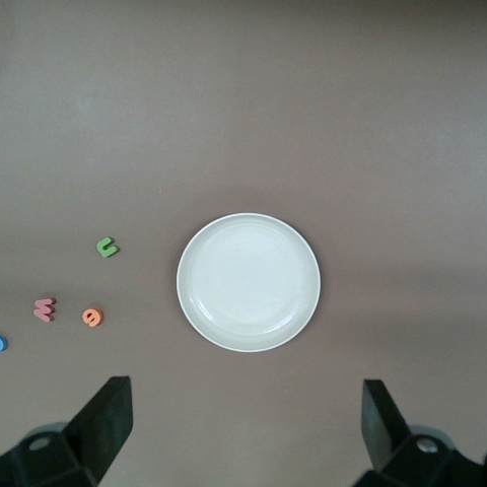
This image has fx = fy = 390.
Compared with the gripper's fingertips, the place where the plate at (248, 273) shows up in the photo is higher.
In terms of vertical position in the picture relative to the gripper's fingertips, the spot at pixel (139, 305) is further up.
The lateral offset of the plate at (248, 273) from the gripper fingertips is 2.6 centimeters to the left.
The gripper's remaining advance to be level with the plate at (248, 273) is 39.5 centimeters.
